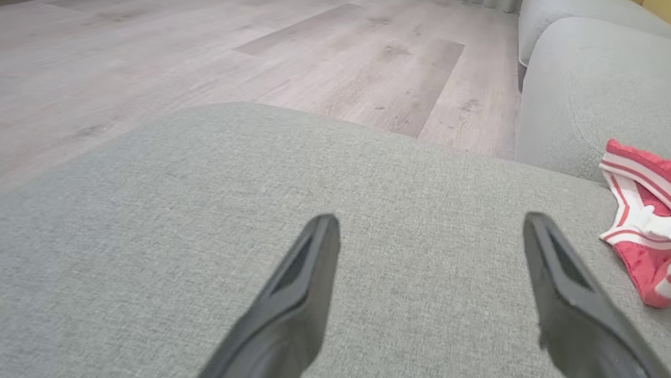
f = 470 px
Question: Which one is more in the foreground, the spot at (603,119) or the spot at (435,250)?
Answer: the spot at (435,250)

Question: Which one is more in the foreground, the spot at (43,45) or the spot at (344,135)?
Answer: the spot at (344,135)

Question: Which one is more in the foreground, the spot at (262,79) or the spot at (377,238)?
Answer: the spot at (377,238)

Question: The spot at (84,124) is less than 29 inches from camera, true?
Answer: nope

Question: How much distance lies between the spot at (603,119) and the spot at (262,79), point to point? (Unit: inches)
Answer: roughly 42.8 inches

